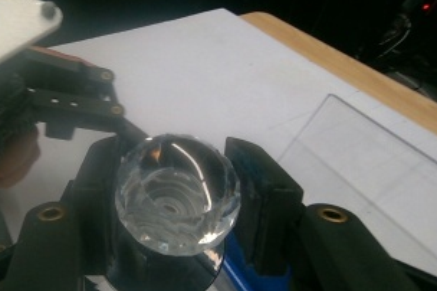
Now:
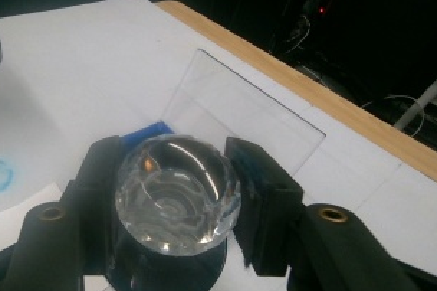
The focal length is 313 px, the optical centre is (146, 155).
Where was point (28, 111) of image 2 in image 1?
hidden
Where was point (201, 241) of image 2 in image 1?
moved
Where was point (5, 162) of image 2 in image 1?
hidden
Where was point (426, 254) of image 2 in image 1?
out of view
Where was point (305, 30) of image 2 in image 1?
[403, 32]
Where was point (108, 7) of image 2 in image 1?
[191, 24]
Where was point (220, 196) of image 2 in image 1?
moved
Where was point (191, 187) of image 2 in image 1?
moved
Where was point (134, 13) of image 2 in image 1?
[220, 30]
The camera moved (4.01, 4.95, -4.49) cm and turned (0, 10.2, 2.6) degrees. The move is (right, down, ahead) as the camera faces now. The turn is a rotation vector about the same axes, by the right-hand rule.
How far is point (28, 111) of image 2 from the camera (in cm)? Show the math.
Match in image 1: hidden, so can't triangulate
Estimated depth ≈ 34.0 cm
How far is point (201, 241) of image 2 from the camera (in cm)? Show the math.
Match in image 1: it moved, so can't triangulate
Estimated depth ≈ 8.4 cm
